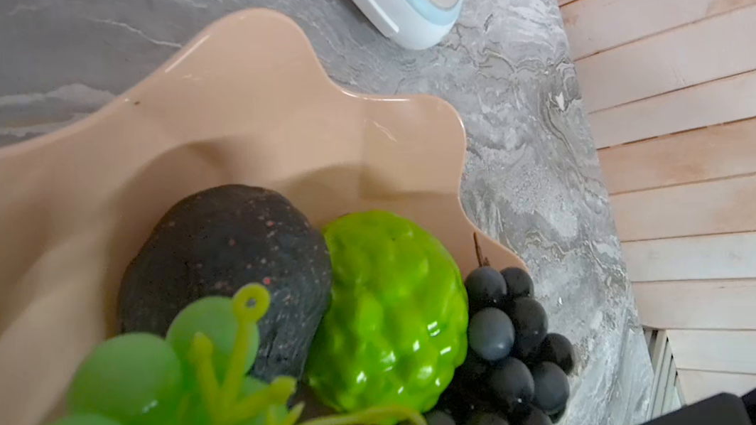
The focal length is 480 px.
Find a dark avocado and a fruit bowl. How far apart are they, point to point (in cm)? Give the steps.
Dark avocado: pixel (231, 235), depth ≈ 13.1 cm
Fruit bowl: pixel (23, 244), depth ≈ 11.6 cm
Gap across the image ≈ 4.4 cm
Depth gap = 13.1 - 11.6 = 1.5 cm
Distance = √(gap across the image² + depth gap²) = √(4.4² + 1.5²) = 4.6 cm
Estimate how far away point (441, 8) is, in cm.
27.8
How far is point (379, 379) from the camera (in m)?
0.15
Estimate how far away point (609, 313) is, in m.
0.54
